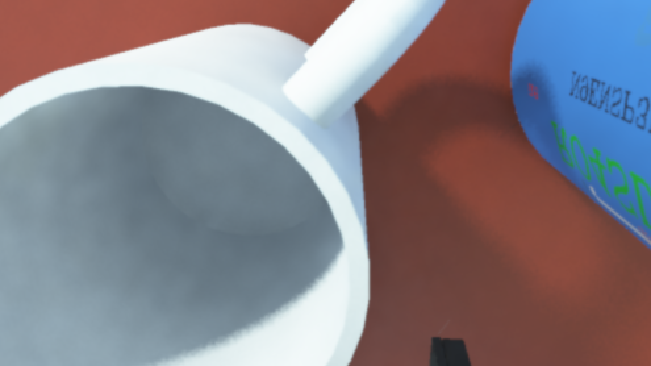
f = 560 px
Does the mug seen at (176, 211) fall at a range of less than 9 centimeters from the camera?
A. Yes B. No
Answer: B
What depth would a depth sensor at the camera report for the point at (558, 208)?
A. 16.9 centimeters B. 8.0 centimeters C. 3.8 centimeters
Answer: A
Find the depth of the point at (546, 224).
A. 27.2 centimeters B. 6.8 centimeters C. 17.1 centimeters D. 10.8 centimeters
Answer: C
